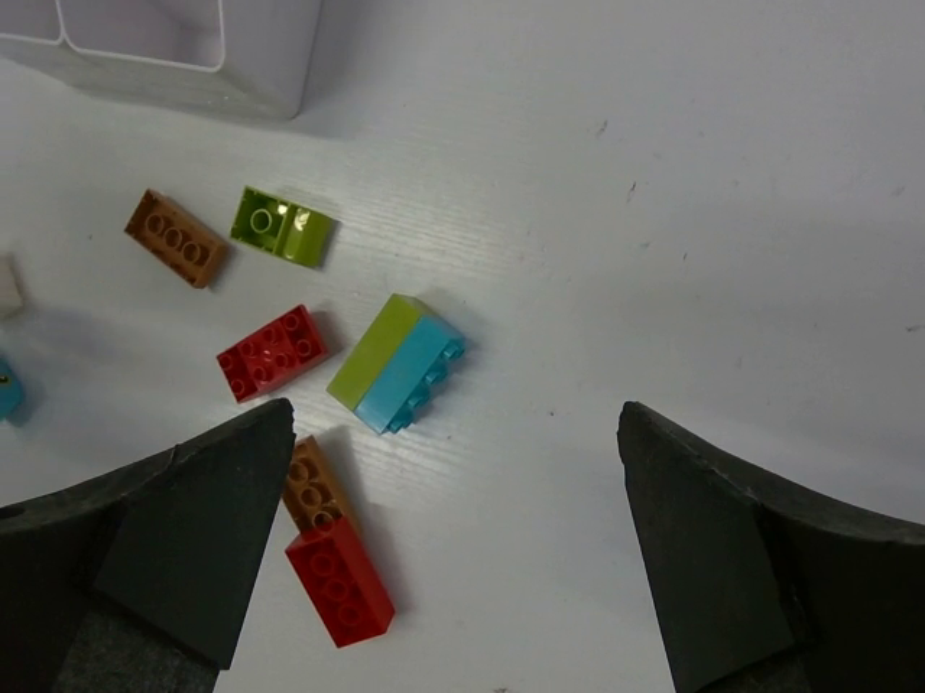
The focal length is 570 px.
the orange-brown brick at pixel x=162, y=227 left or right of hand - left
end effector to the orange-brown brick at pixel x=162, y=227 axial - 192 mm
